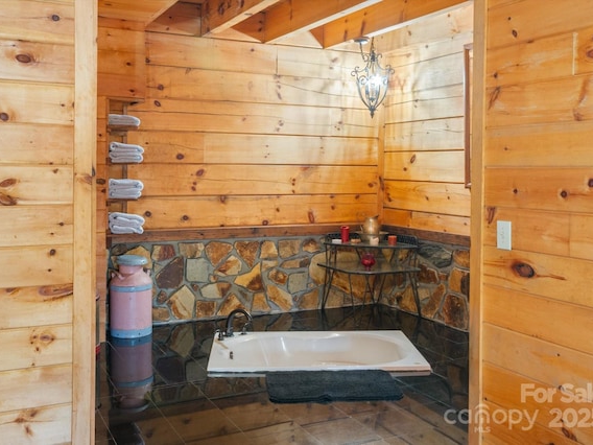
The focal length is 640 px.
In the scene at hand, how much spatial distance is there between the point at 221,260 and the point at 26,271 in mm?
3269

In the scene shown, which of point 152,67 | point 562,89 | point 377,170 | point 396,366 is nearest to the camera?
point 562,89

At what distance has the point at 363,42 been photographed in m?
5.26

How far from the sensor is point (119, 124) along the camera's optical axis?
4718 mm

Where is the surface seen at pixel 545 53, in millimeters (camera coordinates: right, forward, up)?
(833, 2139, 564)

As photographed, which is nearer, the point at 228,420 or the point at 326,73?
the point at 228,420

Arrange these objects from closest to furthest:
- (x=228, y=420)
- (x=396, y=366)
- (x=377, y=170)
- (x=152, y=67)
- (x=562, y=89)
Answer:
(x=562, y=89) < (x=228, y=420) < (x=396, y=366) < (x=152, y=67) < (x=377, y=170)

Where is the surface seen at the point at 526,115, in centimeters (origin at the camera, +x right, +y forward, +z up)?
(80, 222, 37)

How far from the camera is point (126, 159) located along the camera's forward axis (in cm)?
478

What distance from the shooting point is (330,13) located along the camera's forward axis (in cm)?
445

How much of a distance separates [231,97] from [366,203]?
5.32 feet

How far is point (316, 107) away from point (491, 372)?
3.71 metres

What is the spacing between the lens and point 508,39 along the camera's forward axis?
2278 millimetres

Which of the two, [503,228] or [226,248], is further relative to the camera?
[226,248]

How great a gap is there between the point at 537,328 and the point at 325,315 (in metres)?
3.40

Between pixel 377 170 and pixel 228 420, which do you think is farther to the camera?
pixel 377 170

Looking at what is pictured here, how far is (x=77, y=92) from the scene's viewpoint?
2166 millimetres

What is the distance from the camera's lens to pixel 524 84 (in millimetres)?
2223

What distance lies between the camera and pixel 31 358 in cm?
218

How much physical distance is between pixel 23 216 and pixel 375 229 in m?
3.86

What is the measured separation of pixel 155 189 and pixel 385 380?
2458 mm

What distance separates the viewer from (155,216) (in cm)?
514

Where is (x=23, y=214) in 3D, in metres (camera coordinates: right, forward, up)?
(-0.92, 2.14, 0.03)
